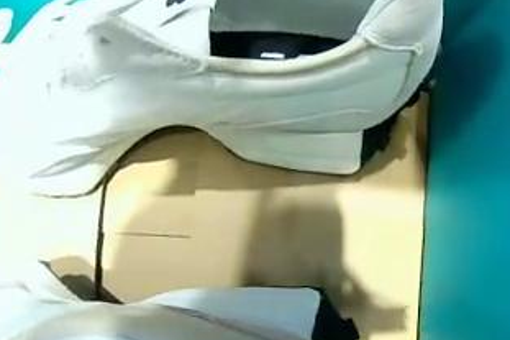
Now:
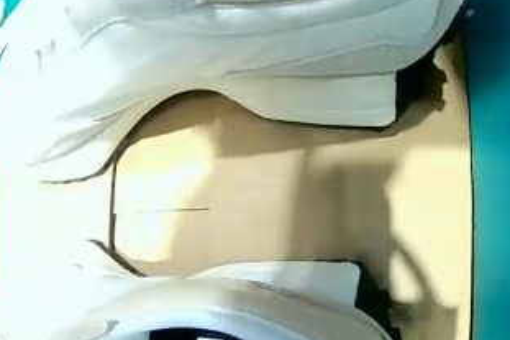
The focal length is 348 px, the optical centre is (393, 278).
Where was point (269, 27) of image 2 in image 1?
[256, 94]
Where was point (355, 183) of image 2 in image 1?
[320, 221]
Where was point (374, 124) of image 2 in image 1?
[341, 171]
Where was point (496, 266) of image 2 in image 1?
[439, 301]
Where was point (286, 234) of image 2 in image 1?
[257, 261]
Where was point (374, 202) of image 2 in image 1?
[336, 239]
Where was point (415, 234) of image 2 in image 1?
[371, 268]
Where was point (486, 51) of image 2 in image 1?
[448, 106]
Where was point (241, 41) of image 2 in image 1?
[231, 103]
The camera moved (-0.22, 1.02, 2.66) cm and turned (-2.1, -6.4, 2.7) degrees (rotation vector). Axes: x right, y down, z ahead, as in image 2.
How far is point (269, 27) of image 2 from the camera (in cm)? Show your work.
Same point in image 1: (256, 94)
Lens distortion: too large to triangulate
Depth by eye ≈ 8.3 cm
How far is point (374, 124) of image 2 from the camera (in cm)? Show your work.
Same point in image 1: (341, 171)
Lens distortion: too large to triangulate
Depth by eye ≈ 16.3 cm
